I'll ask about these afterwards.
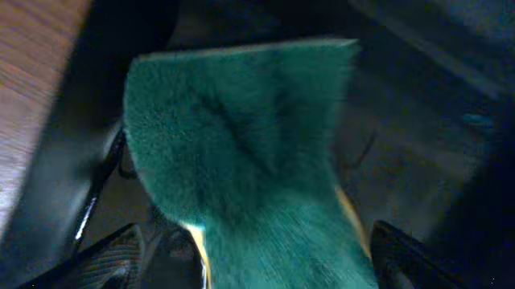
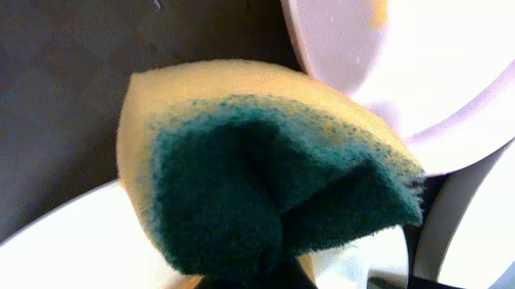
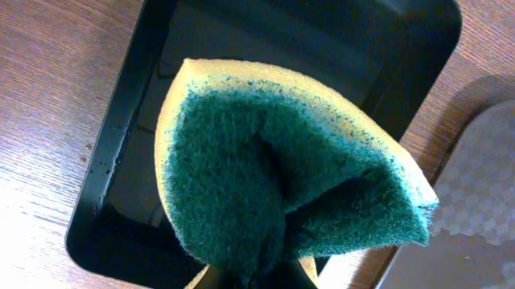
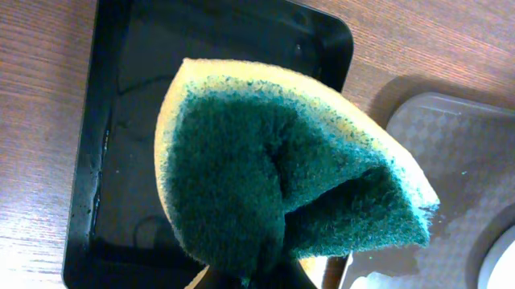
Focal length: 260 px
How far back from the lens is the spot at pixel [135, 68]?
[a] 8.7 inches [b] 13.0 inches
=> [a]
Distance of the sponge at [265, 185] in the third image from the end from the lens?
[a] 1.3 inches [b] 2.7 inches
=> [b]
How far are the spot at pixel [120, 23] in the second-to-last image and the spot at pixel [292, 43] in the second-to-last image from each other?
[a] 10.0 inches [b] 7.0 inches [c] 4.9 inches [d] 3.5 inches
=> [c]
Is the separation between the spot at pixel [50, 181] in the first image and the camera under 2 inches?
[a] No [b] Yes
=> [a]
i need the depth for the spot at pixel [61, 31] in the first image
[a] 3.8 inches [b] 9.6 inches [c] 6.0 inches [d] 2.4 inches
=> [a]
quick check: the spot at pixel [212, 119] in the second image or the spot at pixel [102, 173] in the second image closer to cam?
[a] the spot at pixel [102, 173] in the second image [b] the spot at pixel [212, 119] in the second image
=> [b]
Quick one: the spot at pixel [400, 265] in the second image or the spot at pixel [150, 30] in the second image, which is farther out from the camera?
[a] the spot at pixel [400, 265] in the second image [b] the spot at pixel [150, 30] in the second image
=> [a]
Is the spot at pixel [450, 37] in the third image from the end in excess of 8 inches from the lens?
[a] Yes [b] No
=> [b]
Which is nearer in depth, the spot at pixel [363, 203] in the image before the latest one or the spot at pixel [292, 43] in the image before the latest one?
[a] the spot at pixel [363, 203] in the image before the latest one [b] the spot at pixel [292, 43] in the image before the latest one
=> [a]
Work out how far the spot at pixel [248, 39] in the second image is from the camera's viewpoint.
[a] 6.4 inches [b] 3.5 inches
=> [b]
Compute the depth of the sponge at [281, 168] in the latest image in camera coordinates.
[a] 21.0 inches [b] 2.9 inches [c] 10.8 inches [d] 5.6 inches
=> [b]
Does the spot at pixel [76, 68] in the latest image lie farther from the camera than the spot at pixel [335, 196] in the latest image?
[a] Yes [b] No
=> [a]
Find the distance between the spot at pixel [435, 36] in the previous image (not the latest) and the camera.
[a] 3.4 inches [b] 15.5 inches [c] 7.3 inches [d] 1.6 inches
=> [c]
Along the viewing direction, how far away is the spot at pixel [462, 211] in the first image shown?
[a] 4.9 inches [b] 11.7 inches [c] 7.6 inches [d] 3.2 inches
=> [a]
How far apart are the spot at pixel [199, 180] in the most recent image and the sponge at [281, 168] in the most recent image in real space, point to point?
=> 0.9 inches
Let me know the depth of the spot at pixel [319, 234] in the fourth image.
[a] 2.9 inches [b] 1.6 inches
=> [a]
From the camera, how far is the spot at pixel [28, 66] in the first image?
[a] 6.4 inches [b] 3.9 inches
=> [b]
